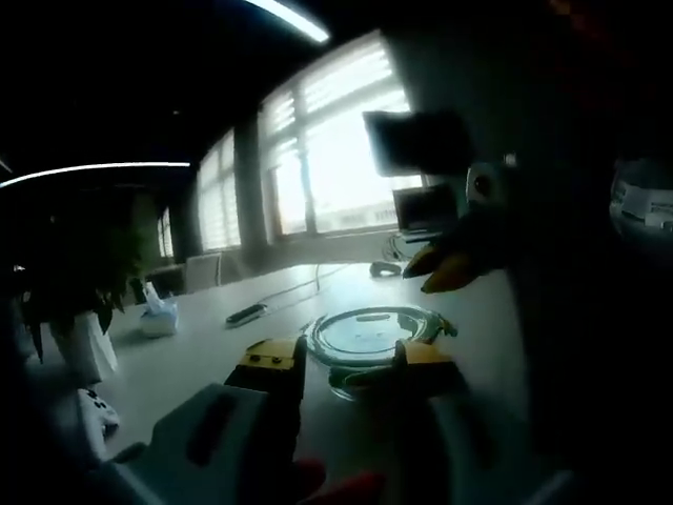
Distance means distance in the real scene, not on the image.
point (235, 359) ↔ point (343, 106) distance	2.01 m
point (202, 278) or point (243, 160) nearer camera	point (202, 278)
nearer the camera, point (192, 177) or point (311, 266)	point (311, 266)
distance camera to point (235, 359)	0.32 m
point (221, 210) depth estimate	3.20 m
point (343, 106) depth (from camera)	1.73 m
